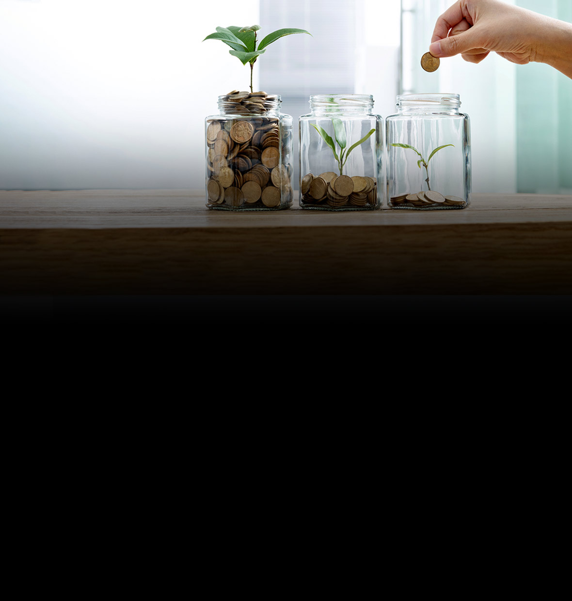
Tell me the distance from the viewpoint to the small sprout seen at (248, 42).
1. 1523 mm 2. 680 mm 3. 1018 mm
Answer: 3. 1018 mm
Quick check: width of the jar with coins at bottom seen at (248, 154)?
1. 52 mm 2. 89 mm
Answer: 2. 89 mm
Length of the small sprout seen at (248, 42)?
1. 31 mm 2. 60 mm 3. 117 mm
Answer: 3. 117 mm
